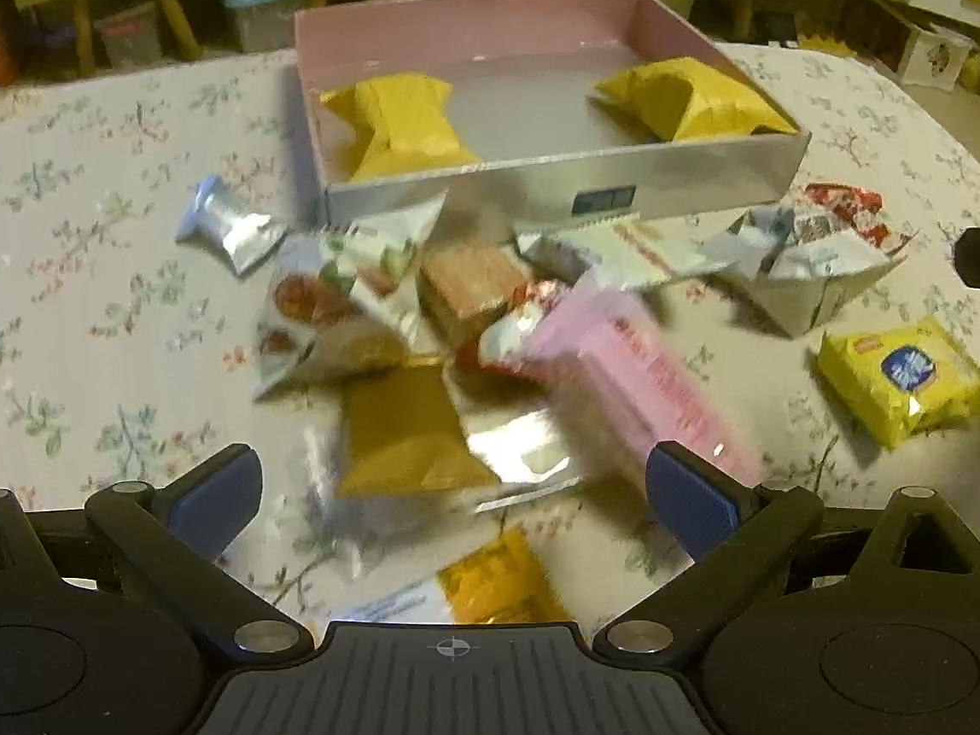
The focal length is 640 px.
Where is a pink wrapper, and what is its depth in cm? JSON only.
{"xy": [627, 394], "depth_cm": 18.1}
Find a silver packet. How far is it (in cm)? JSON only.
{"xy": [247, 236], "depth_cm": 27.9}
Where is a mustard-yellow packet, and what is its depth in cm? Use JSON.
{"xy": [684, 98], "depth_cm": 30.9}
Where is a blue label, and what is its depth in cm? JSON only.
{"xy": [617, 198], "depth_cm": 28.9}
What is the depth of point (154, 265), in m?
0.281
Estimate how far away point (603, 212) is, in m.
0.292
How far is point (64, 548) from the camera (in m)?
0.080
